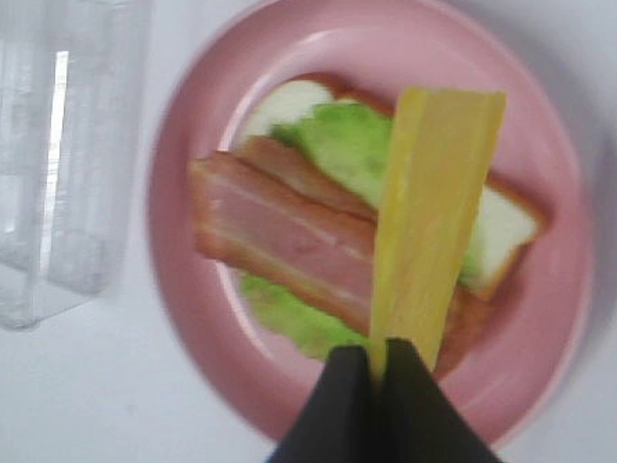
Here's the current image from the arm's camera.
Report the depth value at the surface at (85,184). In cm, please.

around 39.1 centimetres

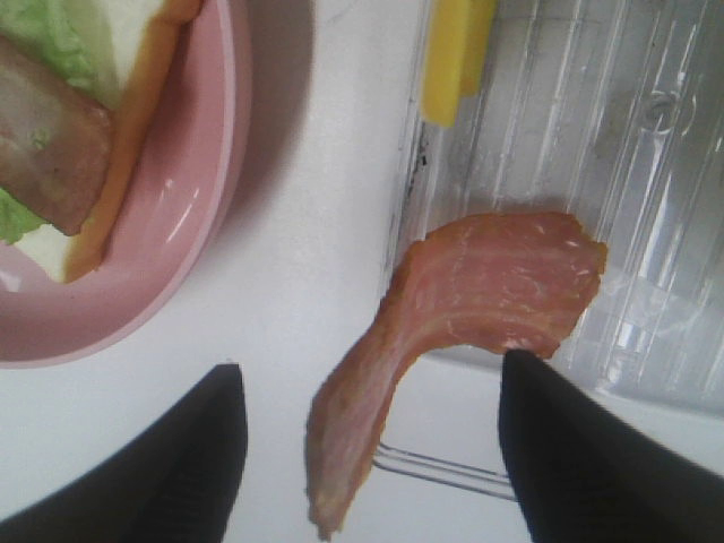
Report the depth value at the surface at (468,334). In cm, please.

around 18.0 centimetres

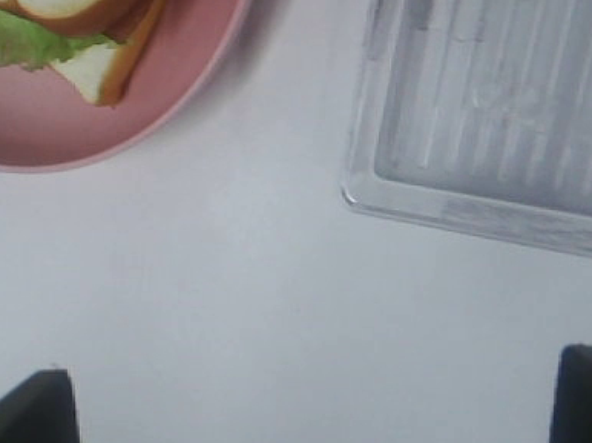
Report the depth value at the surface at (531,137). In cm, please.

around 30.5 centimetres

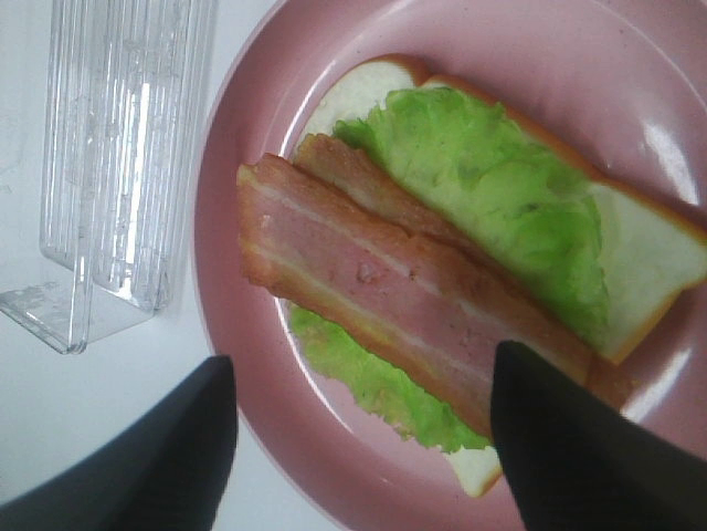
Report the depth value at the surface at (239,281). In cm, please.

around 23.5 centimetres

